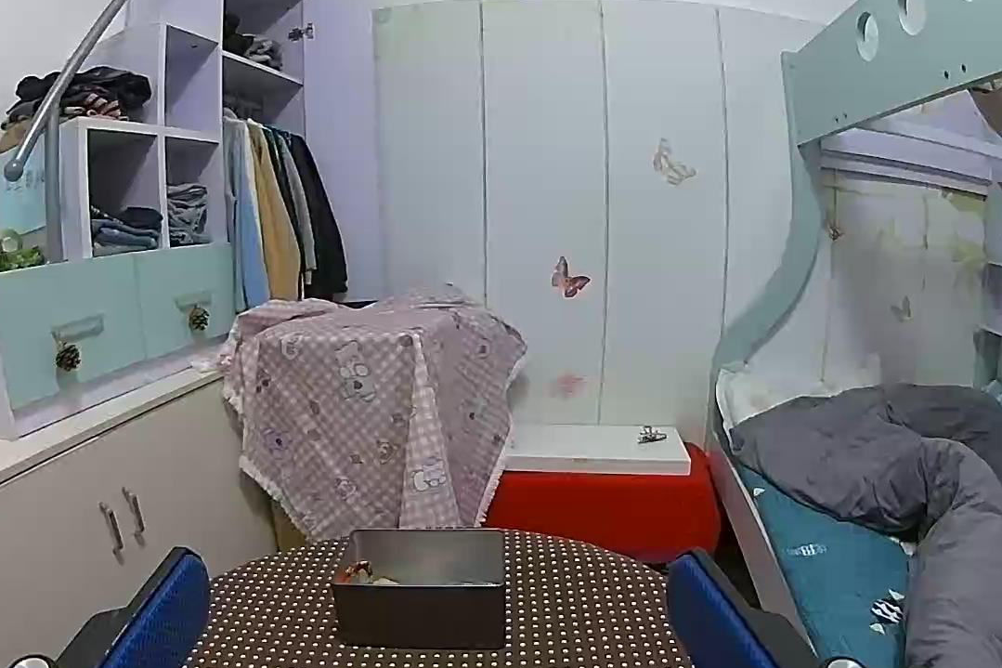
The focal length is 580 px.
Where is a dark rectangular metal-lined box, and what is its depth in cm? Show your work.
Position in the image: (446, 599)
Opposite edges: (333, 589), (505, 589)
Size in pixels = 505 − 333 = 172 px
Real size ≈ 13.6 cm
Distance = focal length × real size / size in pixels = 580 × 13.6 / 172 = 45.9 cm
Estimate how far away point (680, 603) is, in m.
0.104
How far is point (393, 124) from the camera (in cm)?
174.3
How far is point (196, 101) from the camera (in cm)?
128.3
